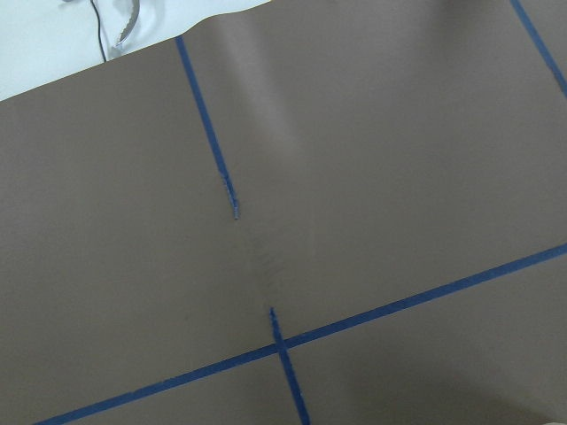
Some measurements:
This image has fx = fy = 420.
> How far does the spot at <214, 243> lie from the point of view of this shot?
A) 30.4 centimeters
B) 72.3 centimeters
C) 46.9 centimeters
C)
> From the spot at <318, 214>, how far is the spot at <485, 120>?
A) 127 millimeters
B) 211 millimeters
B)
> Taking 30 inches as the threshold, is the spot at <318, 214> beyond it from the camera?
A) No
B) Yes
A)
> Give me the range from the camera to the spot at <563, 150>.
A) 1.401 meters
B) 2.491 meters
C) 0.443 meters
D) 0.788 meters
C)
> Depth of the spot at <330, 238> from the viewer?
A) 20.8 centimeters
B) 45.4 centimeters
B)
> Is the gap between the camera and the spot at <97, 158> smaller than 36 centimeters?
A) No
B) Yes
A)
